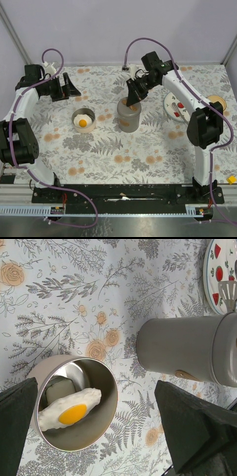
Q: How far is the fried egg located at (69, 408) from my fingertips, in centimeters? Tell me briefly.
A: 12.1 centimetres, roughly.
